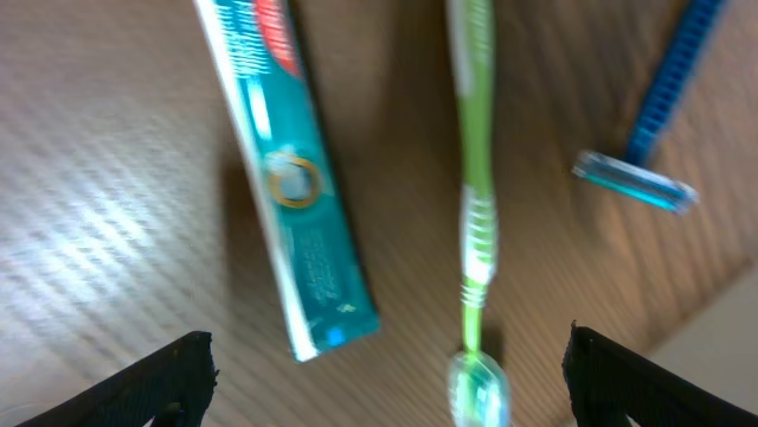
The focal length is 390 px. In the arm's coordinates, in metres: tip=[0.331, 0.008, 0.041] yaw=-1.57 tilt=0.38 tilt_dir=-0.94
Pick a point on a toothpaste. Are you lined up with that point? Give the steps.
Toothpaste: pixel (327, 307)
Spot straight below the gripper: (343, 285)
Error right in the image ≈ -0.005 m
Error up in the image ≈ -0.008 m
Image right, in the arm's axes = (cos(yaw), sin(yaw)) = (cos(-1.57), sin(-1.57)) = (0.001, -1.000)
Image up, in the arm's axes = (-sin(yaw), cos(yaw)) = (1.000, 0.001)
Move = error right × image right + error up × image up = -0.005 × (0.001, -1.000) + (-0.008) × (1.000, 0.001) = (-0.008, 0.005) m
Goal = tip + move = (0.331, 0.008) + (-0.008, 0.005) = (0.323, 0.013) m
Length of the move = √((-0.008)² + 0.005²) = 0.009 m
Lined up (within 0.02 m)? 0.009 < 0.02, so yes
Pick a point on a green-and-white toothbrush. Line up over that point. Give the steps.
Green-and-white toothbrush: pixel (480, 393)
Spot straight below the gripper: (343, 285)
Error right in the image ≈ 0.053 m
Error up in the image ≈ -0.049 m
Image right, in the arm's axes = (cos(yaw), sin(yaw)) = (cos(-1.57), sin(-1.57)) = (0.001, -1.000)
Image up, in the arm's axes = (-sin(yaw), cos(yaw)) = (1.000, 0.001)
Move = error right × image right + error up × image up = 0.053 × (0.001, -1.000) + (-0.049) × (1.000, 0.001) = (-0.049, -0.053) m
Goal = tip + move = (0.331, 0.008) + (-0.049, -0.053) = (0.282, -0.045) m
Length of the move = √((-0.049)² + (-0.053)²) = 0.072 m
Lined up to begin with (within 0.02 m)? 0.072 ≥ 0.02, so no
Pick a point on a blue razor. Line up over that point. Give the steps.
Blue razor: pixel (624, 177)
Spot straight below the gripper: (343, 285)
Error right in the image ≈ 0.115 m
Error up in the image ≈ 0.034 m
Image right, in the arm's axes = (cos(yaw), sin(yaw)) = (cos(-1.57), sin(-1.57)) = (0.001, -1.000)
Image up, in the arm's axes = (-sin(yaw), cos(yaw)) = (1.000, 0.001)
Move = error right × image right + error up × image up = 0.115 × (0.001, -1.000) + 0.034 × (1.000, 0.001) = (0.034, -0.115) m
Goal = tip + move = (0.331, 0.008) + (0.034, -0.115) = (0.365, -0.107) m
Length of the move = √(0.034² + (-0.115)²) = 0.120 m
Lined up to begin with (within 0.02 m)? 0.120 ≥ 0.02, so no
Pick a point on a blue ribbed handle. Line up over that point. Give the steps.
Blue ribbed handle: pixel (699, 18)
Spot straight below the gripper: (343, 285)
Error right in the image ≈ 0.145 m
Error up in the image ≈ 0.097 m
Image right, in the arm's axes = (cos(yaw), sin(yaw)) = (cos(-1.57), sin(-1.57)) = (0.001, -1.000)
Image up, in the arm's axes = (-sin(yaw), cos(yaw)) = (1.000, 0.001)
Move = error right × image right + error up × image up = 0.145 × (0.001, -1.000) + 0.097 × (1.000, 0.001) = (0.097, -0.145) m
Goal = tip + move = (0.331, 0.008) + (0.097, -0.145) = (0.428, -0.137) m
Length of the move = √(0.097² + (-0.145)²) = 0.174 m
Lined up to begin with (within 0.02 m)? 0.174 ≥ 0.02, so no
